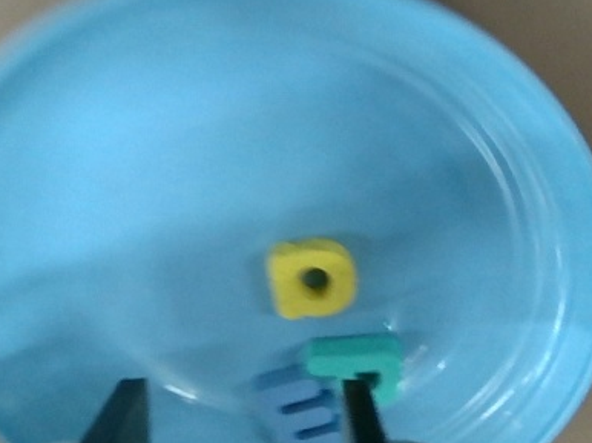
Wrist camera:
<question>Is the blue plate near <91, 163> beyond where the jaws end up after a 2 centimetres advance along their pointing direction?</question>
<answer>No.</answer>
<question>Vertically, in the gripper's view, how far is the blue plate from the jaws' center line? Measure in centimeters.</question>
<answer>6.8 centimetres up.</answer>
<question>Looking at this frame, should the TCP go left to align with the blue plate?</question>
<answer>Yes.</answer>
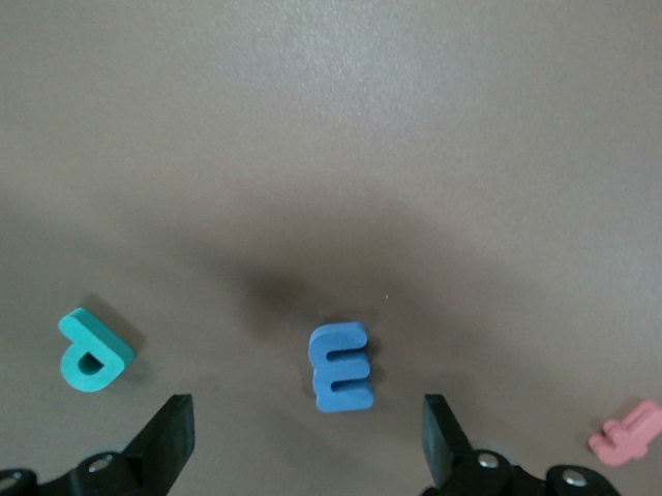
<question>Vertically, in the gripper's view, how far is the blue letter near <339, 366> from the jaws' center line? Measure in centimeters.</question>
<answer>1.5 centimetres up.</answer>
<question>Looking at this frame, should the TCP go left to align with the teal letter near <92, 351>?</question>
<answer>Yes.</answer>
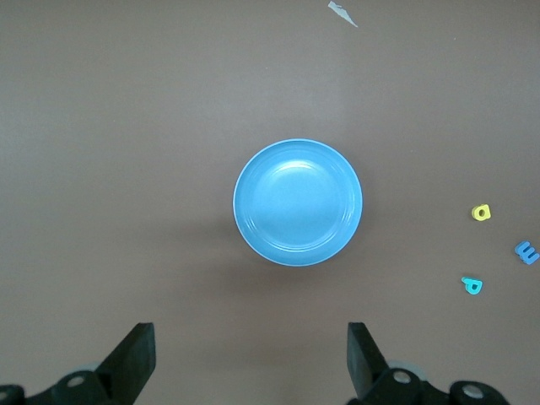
<question>Vertically, in the gripper's view, how far is the blue plate near <298, 203> from the jaws' center line? Measure in centimeters.</question>
<answer>3.5 centimetres up.</answer>
<question>Looking at this frame, should the TCP go left to align with the blue plate near <298, 203>?</question>
<answer>No.</answer>
